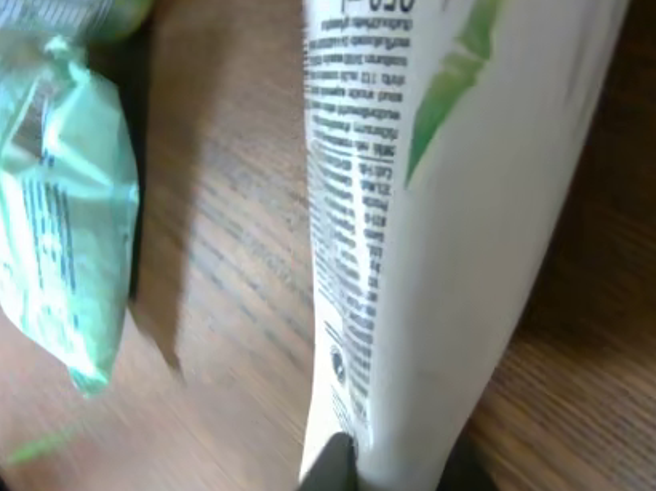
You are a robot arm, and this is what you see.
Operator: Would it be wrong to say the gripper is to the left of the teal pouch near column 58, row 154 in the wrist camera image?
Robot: yes
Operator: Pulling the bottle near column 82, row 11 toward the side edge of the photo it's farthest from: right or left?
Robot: right
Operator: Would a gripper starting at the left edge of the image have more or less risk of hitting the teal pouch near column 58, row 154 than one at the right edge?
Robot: more
